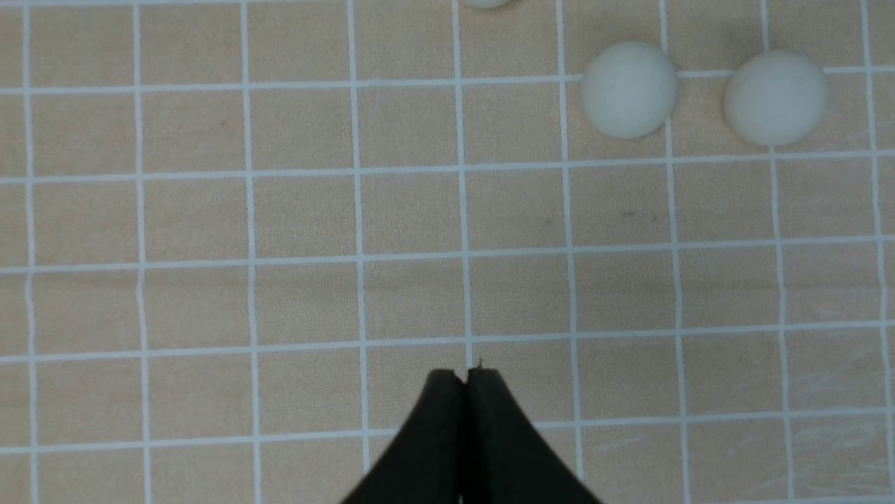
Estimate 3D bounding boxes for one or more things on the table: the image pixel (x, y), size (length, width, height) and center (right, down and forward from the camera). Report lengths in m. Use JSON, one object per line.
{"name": "white ball", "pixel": [629, 90], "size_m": [0.037, 0.036, 0.036], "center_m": [0.074, -0.066, 0.272]}
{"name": "white ball", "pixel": [776, 98], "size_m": [0.035, 0.034, 0.038], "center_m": [0.135, -0.063, 0.273]}

